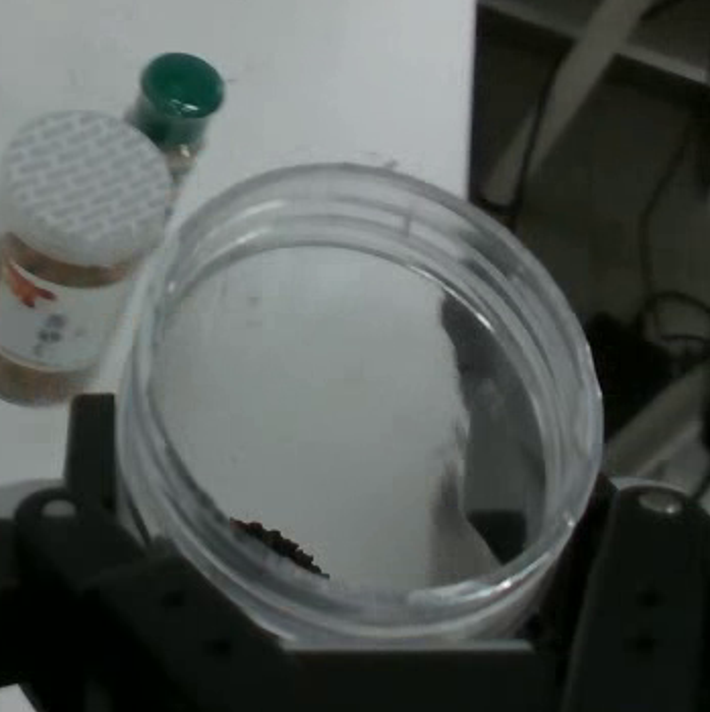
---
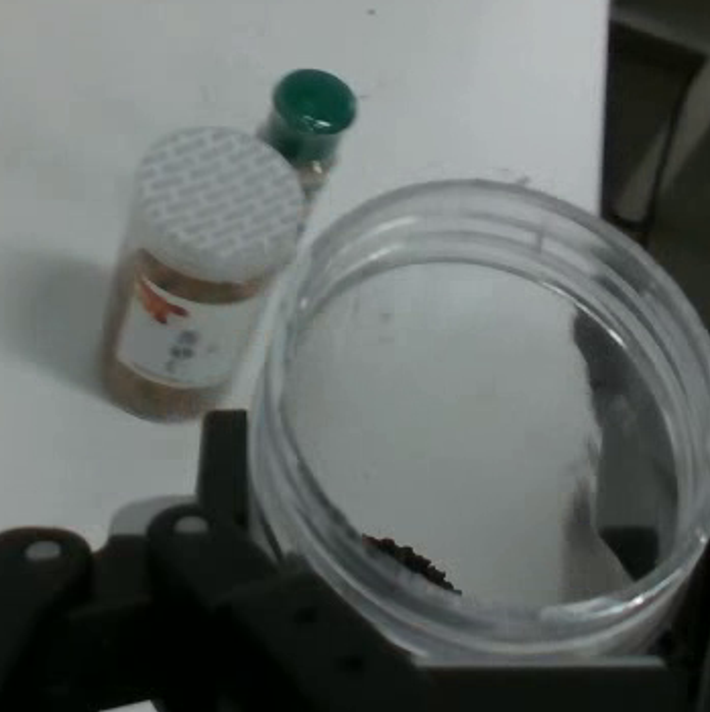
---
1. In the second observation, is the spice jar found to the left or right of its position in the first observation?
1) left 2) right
2
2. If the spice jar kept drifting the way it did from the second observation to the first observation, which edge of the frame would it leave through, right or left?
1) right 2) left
2
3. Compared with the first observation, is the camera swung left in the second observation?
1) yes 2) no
1
